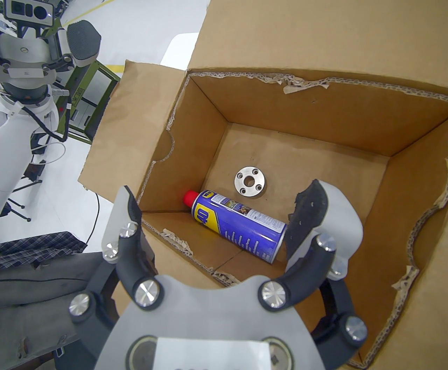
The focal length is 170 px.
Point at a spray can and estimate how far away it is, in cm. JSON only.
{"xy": [260, 234], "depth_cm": 24.4}
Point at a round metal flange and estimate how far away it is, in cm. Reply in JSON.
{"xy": [249, 181], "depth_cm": 32.2}
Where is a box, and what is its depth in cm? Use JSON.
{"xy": [336, 93], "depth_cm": 16.1}
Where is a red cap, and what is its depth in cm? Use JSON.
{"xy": [190, 196], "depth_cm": 33.5}
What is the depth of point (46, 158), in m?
2.29
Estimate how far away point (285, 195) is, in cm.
29.8
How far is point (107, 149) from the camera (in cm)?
27.1
